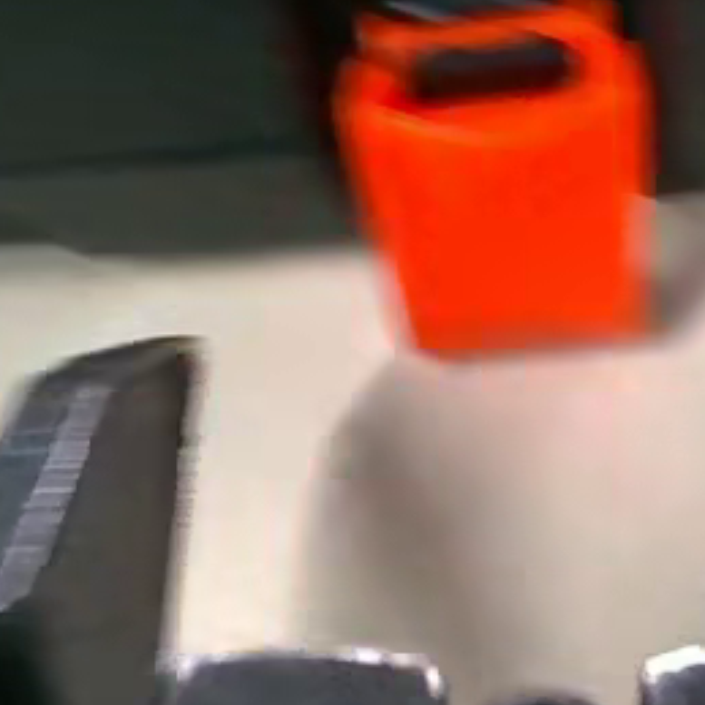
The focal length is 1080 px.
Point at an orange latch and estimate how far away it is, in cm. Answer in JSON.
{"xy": [496, 129], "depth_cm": 10.2}
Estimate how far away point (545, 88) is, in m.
0.106
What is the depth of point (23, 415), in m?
0.075
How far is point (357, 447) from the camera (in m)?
0.128
